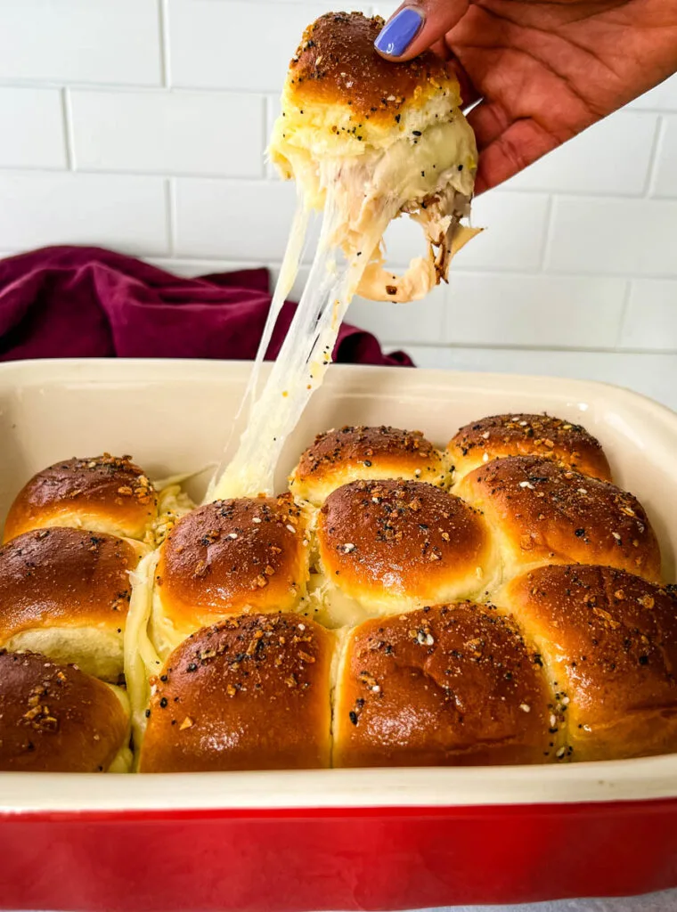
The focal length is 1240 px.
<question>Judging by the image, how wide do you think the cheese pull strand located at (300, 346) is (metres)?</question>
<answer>0.026 m</answer>
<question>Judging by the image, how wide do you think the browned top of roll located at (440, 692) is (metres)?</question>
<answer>0.059 m</answer>
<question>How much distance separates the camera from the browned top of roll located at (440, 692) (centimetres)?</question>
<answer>34.7 cm</answer>
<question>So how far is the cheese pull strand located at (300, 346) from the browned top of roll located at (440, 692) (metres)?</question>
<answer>0.156 m</answer>
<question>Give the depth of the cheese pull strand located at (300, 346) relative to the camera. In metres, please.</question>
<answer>0.452 m</answer>
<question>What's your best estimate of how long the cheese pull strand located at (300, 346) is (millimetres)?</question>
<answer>126 mm</answer>
